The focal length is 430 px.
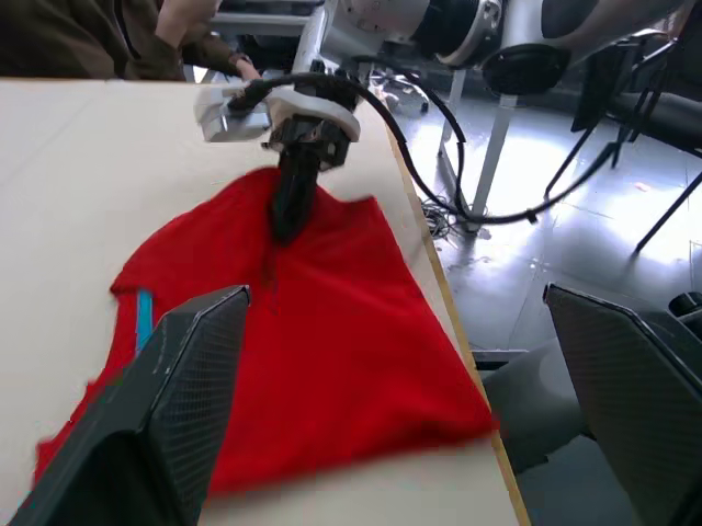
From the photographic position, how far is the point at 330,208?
37.9 centimetres

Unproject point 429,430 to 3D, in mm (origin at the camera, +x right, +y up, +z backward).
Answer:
(42, -91, -231)

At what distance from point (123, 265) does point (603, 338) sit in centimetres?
32.6

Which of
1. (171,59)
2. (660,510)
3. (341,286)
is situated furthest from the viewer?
(171,59)

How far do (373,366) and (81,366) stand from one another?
0.175 m

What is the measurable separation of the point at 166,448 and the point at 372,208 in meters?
0.335

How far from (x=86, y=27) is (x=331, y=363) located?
929mm

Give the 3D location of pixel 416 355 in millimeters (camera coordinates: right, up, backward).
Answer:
(40, -58, -268)

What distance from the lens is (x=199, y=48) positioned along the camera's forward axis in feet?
3.171

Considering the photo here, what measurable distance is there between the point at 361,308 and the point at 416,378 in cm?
6.2

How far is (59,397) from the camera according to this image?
0.240 metres

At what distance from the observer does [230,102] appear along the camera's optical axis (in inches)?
12.41

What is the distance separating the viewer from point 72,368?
0.254 meters

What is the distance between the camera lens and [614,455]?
7.5cm

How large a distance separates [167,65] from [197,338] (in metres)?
0.995

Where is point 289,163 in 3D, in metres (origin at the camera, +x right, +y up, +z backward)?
(-0.047, 0.073, -0.323)

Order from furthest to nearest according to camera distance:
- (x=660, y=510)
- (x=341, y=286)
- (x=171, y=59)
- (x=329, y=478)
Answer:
(x=171, y=59) → (x=341, y=286) → (x=329, y=478) → (x=660, y=510)

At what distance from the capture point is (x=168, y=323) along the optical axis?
72mm

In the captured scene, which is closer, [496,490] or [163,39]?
[496,490]

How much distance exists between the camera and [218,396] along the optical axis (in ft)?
0.258

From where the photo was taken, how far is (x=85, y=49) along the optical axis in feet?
2.791

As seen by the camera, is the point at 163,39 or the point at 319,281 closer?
the point at 319,281
